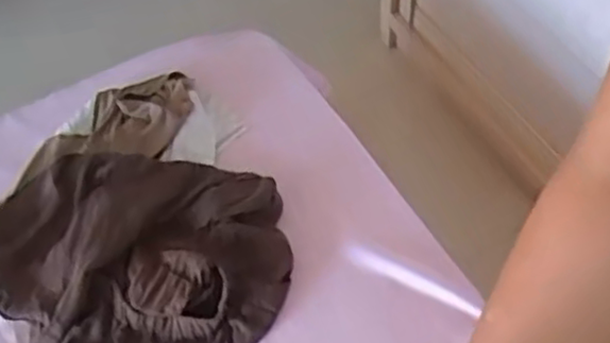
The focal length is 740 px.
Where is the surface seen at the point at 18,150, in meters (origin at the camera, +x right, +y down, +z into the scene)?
(-0.404, -0.030, 1.041)

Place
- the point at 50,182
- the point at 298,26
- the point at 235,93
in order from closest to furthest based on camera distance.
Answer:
the point at 50,182 < the point at 235,93 < the point at 298,26

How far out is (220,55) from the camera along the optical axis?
1.117 metres

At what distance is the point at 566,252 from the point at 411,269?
531mm

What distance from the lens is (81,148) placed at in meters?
0.992

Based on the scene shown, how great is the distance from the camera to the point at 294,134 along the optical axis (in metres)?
1.045

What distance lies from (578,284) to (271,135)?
2.298 feet

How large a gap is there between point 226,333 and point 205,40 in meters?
0.485

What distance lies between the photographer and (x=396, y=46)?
1.676m

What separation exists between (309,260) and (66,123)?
40.0 cm

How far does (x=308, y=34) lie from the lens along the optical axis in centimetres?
172.8

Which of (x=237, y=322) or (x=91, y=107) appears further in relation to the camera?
(x=91, y=107)

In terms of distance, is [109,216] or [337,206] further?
[337,206]

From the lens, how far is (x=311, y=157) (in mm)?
1023

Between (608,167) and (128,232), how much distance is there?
636mm

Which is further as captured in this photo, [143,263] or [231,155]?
[231,155]

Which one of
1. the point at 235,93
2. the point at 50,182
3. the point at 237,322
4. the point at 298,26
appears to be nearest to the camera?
the point at 237,322

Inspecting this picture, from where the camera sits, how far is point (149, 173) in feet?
3.174

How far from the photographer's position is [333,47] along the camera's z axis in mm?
1796

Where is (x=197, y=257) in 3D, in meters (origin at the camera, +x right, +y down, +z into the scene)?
(-0.122, 0.097, 0.841)

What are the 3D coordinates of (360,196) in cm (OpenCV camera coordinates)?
(7.4, 3.4, 98.6)

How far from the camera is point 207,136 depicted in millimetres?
1010

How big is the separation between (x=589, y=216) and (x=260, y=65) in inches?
32.53
